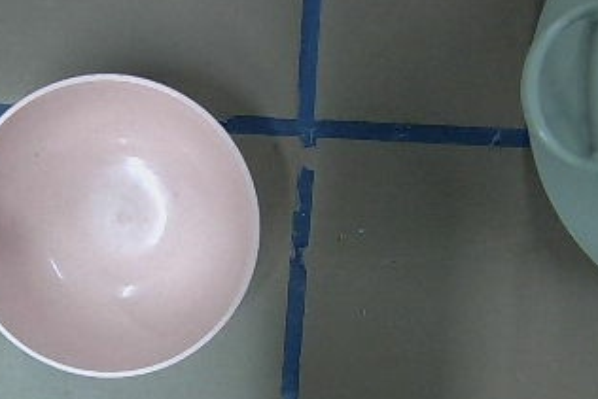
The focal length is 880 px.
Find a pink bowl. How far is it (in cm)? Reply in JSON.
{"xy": [110, 225], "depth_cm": 48.5}
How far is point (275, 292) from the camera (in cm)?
49.7
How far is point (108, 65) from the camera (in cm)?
48.2
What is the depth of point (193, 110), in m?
0.415
